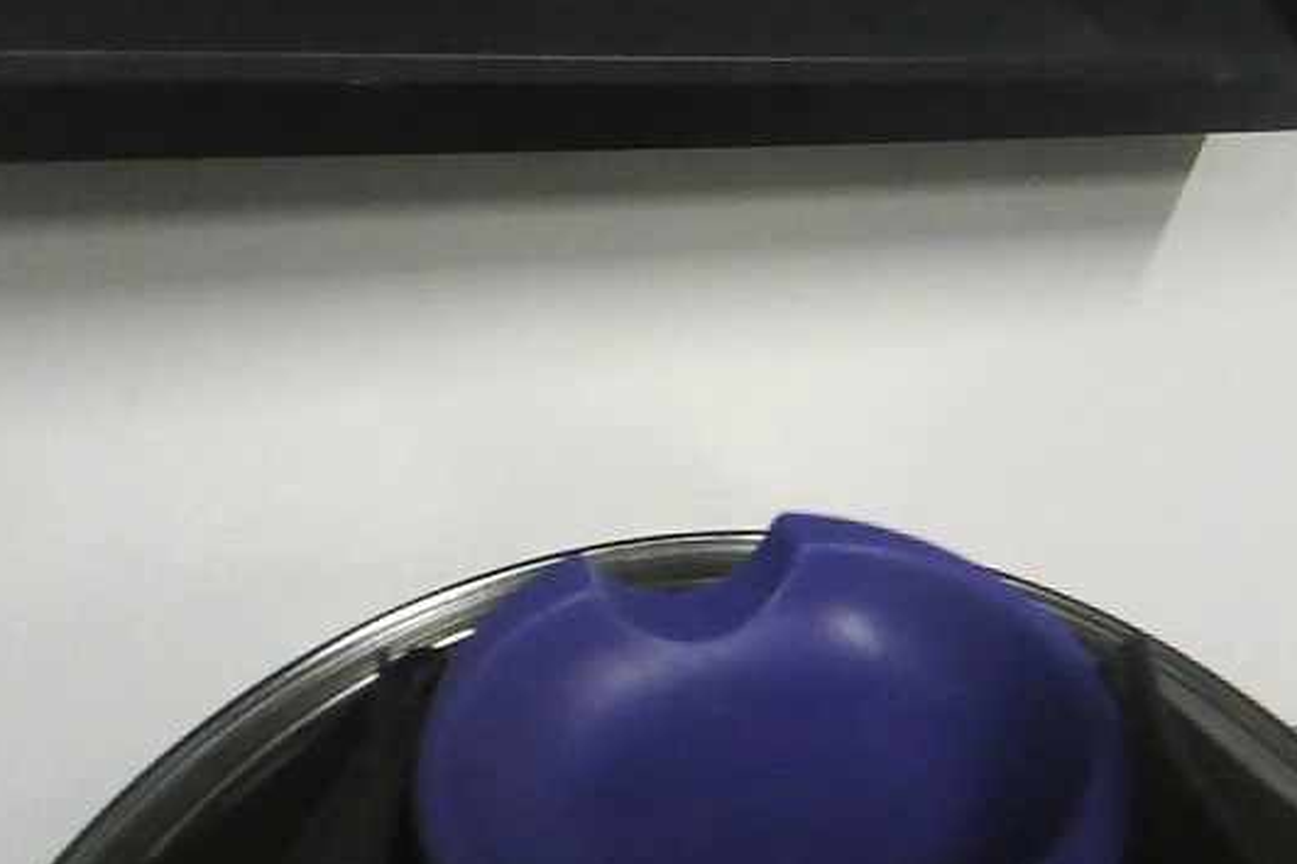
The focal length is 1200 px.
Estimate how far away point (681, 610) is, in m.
0.10
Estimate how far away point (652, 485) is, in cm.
41.8
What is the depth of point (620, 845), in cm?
8.5
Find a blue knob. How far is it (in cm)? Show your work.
Position in the image: (806, 794)
Opposite edges: (419, 774), (1126, 774)
Apparent size = 1126 - 419 = 707 px
True size: about 5.1 cm
Distance from the camera = focal length * true size / apparent size = 1200 * 5.1 / 707 = 8.7 cm
